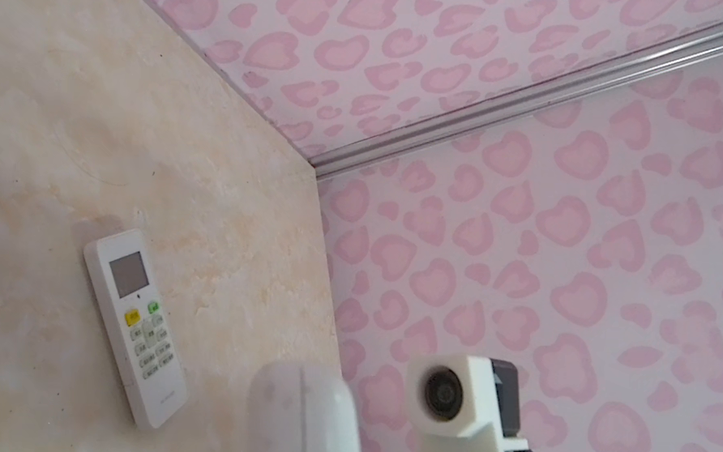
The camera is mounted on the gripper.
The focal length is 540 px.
Depth comparison of the spot at pixel (409,244) and the spot at pixel (263,21): the farther is the spot at pixel (409,244).
The distance from the camera to the spot at pixel (710,165) is 81.6 centimetres.
From the lens, the spot at pixel (588,187) is about 85.5 centimetres away.
When the spot at pixel (91,183) and the spot at pixel (294,272) are compared by distance to the camera, the closer is the spot at pixel (91,183).
